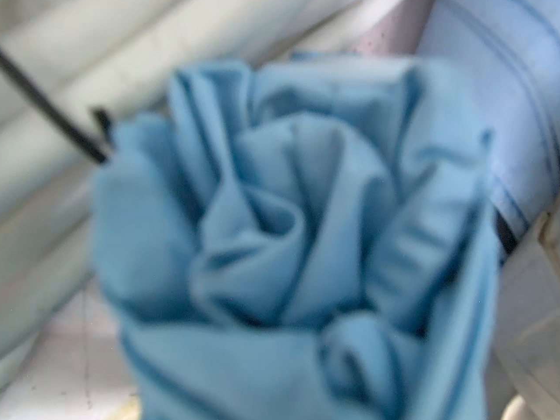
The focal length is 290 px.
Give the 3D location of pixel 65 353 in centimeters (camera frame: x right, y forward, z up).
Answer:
(-5.1, 8.0, -3.3)

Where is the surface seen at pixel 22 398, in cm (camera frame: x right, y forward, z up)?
(-6.1, 8.1, -4.3)

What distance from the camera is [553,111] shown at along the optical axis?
0.065 metres

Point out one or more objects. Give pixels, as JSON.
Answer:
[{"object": "blue cloth", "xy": [288, 263]}]

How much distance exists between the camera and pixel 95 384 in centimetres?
8.5

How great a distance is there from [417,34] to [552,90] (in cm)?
3.5

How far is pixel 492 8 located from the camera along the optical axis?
63 mm

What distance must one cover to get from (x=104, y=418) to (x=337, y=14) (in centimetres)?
11.6

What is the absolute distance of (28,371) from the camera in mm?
79

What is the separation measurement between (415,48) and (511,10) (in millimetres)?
22

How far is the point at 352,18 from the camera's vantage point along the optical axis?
0.066 metres

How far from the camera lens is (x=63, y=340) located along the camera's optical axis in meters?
0.079

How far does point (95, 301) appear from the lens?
0.255 ft

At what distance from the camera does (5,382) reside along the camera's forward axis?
7.8cm
